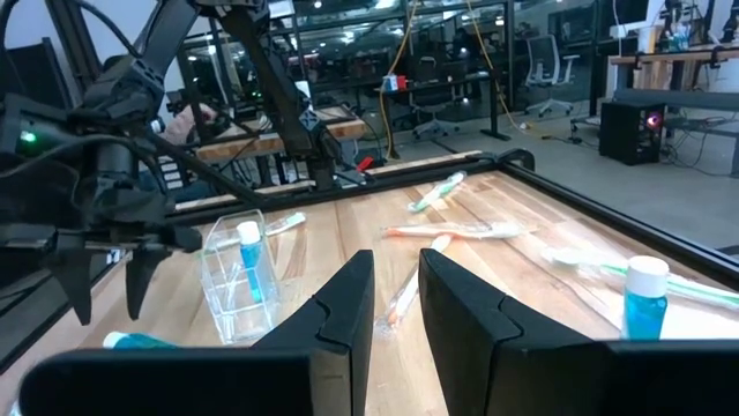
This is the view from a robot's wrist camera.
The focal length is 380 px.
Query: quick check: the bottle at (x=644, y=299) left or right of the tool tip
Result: Right
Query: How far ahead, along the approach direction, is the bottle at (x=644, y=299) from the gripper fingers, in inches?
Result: 5 in
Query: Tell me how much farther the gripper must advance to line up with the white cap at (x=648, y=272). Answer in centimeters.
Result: 12 cm
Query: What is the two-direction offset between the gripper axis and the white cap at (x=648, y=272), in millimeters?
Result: Right 171 mm; down 69 mm
